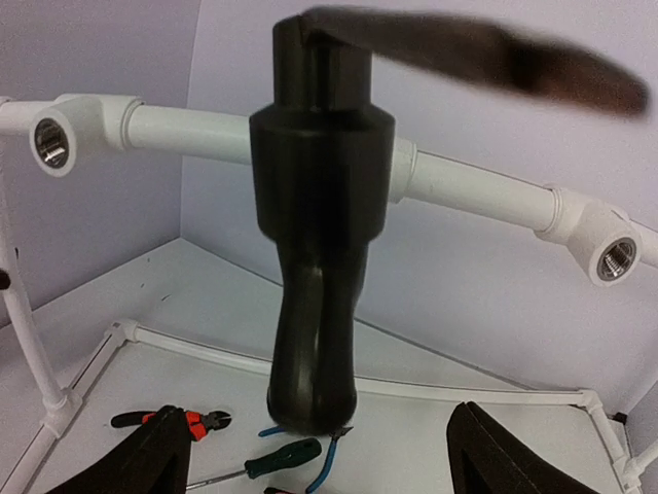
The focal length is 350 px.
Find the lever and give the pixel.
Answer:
[473,57]

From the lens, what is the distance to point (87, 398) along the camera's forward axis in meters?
0.39

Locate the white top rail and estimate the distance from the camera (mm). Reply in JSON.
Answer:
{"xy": [195, 132], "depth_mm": 167}

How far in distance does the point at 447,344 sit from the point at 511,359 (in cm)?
13.4

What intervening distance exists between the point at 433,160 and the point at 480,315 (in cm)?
51.5

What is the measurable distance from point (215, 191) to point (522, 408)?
76.1cm

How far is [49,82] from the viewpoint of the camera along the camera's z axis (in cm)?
40.2

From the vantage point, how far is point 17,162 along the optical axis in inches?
15.87

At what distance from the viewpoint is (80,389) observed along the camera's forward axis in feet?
1.28

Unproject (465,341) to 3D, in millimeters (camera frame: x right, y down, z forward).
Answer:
(275, 179, 624)

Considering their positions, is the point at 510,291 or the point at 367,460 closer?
the point at 367,460

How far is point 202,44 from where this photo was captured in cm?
63.6

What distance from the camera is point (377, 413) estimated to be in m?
0.49

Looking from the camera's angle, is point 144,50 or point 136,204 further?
point 136,204

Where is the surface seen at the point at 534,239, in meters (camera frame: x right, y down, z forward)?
(0.349, -0.014, 0.510)

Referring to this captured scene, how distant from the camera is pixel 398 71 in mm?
513

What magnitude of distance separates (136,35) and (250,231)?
1.535 ft

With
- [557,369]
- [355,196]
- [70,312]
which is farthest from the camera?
[557,369]

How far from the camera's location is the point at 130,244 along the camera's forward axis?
70.2 cm
